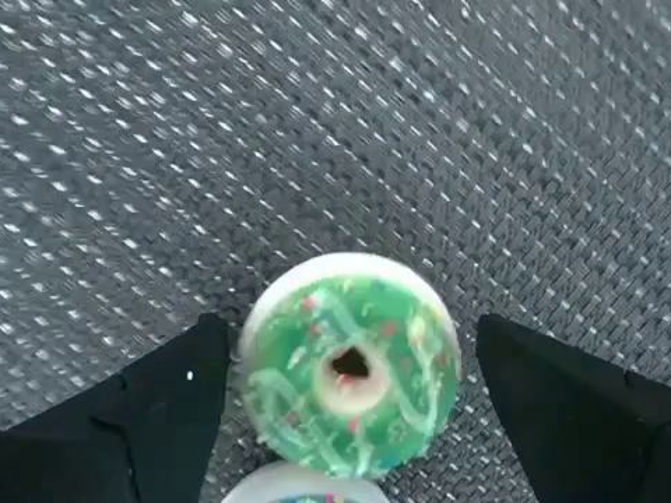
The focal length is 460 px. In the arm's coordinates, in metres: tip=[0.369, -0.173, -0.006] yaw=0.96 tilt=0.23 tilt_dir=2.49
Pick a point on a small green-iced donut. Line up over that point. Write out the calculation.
Small green-iced donut: at (351, 369)
Going straight down, the gripper lands at: (354, 332)
Offset right in the image: about -0.002 m
Offset up in the image: about -0.003 m
Image right, in the arm's axes = (cos(yaw), sin(yaw)) = (cos(0.96), sin(0.96)) = (0.574, 0.819)
Image up, in the arm's axes = (-sin(yaw), cos(yaw)) = (-0.819, 0.574)
Move = offset right * image right + offset up * image up = -0.002 * (0.574, 0.819) + (-0.003) * (-0.819, 0.574) = (0.001, -0.003) m
New position = tip + move = (0.369, -0.173) + (0.001, -0.003) = (0.370, -0.176) m
Distance to move = sqrt(0.001^2 + (-0.003)^2) = 0.003 m
Lined up before the move (within 0.02 m)? 0.003 < 0.02, so yes
